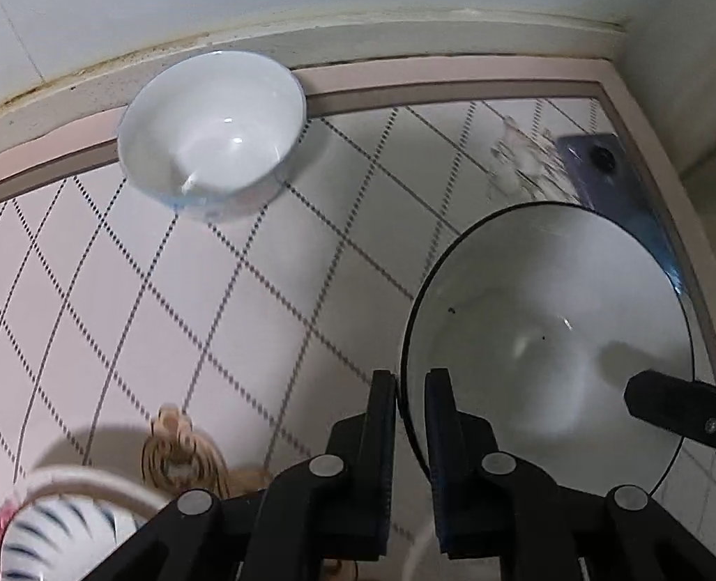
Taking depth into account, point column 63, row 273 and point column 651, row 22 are 23.5 inches apart.
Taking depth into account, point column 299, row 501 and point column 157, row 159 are 10.3 inches apart.
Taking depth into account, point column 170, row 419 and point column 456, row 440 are 8.3 inches apart.
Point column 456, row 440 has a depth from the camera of 3.3 inches.
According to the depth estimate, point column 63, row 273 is 10.0 inches from the camera.
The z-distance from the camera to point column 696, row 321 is 11.1 inches.
